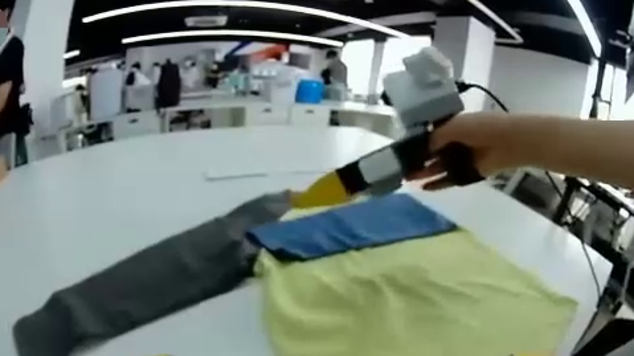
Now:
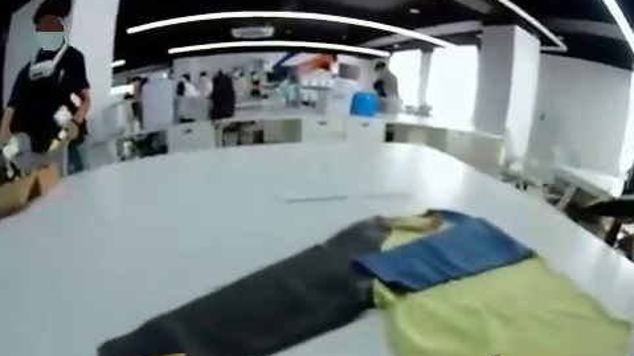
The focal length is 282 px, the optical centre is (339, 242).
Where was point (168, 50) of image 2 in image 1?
[122, 40]
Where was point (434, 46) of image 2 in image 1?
[388, 37]
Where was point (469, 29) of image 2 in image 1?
[423, 20]
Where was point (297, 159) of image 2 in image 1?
[225, 142]
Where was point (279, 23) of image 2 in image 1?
[233, 11]
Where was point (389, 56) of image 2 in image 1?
[342, 46]
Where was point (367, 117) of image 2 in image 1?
[312, 104]
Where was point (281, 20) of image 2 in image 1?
[235, 9]
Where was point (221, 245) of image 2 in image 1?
[130, 223]
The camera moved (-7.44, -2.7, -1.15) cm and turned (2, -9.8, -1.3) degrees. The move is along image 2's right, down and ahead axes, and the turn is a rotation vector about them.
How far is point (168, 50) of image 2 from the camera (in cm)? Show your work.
Match in image 1: (122, 40)
Lens distortion: too large to triangulate
Depth ≈ 415.3 cm
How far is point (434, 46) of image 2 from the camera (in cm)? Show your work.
Match in image 1: (388, 37)
Lens distortion: too large to triangulate
Depth ≈ 488.0 cm
